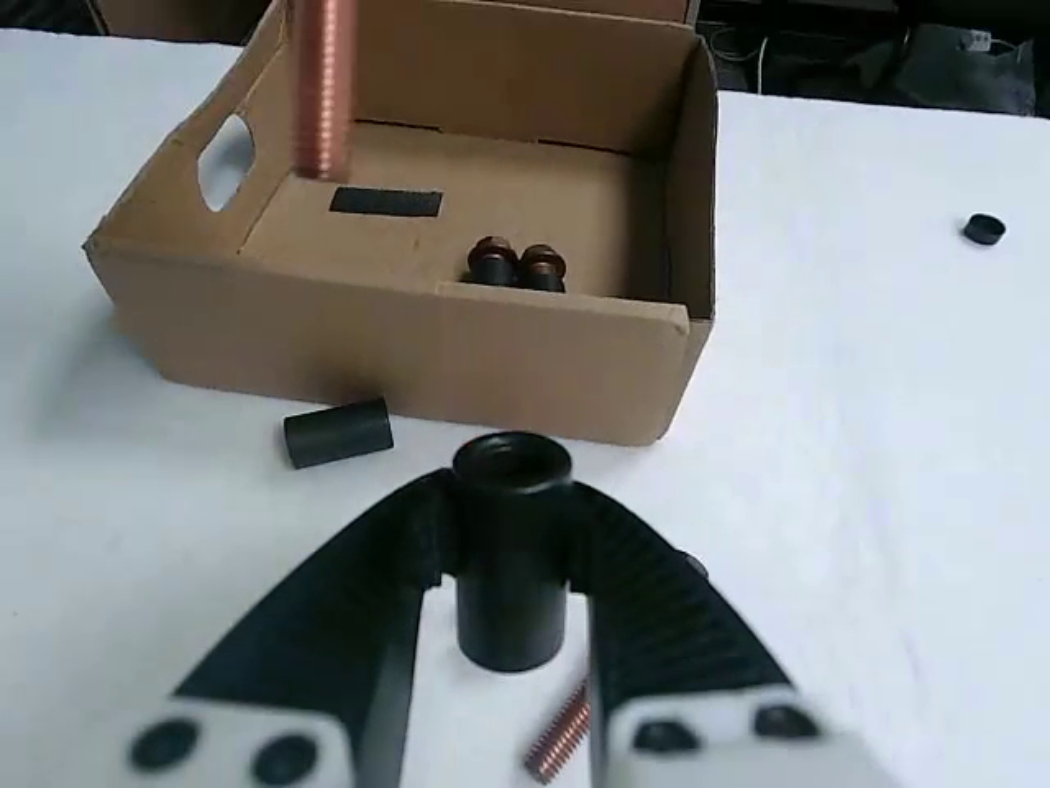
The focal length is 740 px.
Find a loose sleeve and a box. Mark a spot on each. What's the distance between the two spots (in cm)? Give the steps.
Loose sleeve: pixel (337, 434), depth ≈ 24.3 cm
Box: pixel (412, 352), depth ≈ 23.6 cm
Offset across the image ≈ 3.7 cm
Depth offset = 24.3 − 23.6 = 0.7 cm
Distance = √(offset across the image² + depth offset²) = √(3.7² + 0.7²) = 3.8 cm
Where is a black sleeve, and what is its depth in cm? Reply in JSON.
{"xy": [512, 560], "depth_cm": 12.3}
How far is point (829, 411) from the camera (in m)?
0.274
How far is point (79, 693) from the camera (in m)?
0.202
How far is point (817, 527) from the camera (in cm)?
24.2
